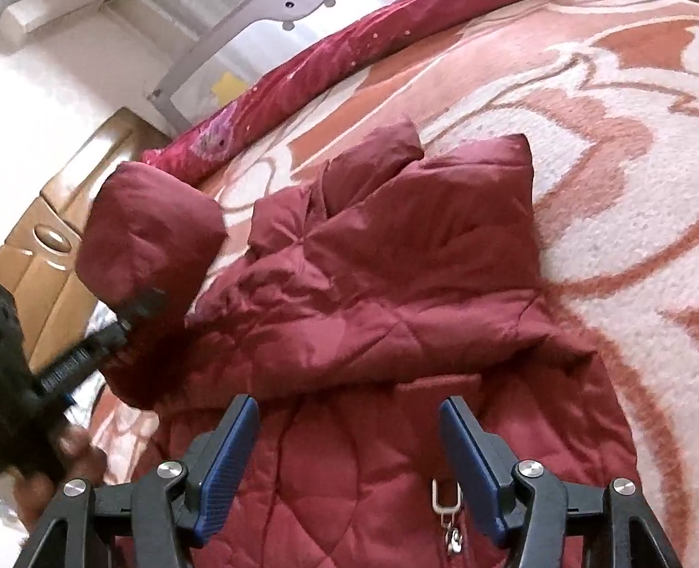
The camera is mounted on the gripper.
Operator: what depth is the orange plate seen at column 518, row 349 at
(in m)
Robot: not in this picture
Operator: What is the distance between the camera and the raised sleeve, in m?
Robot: about 0.236m
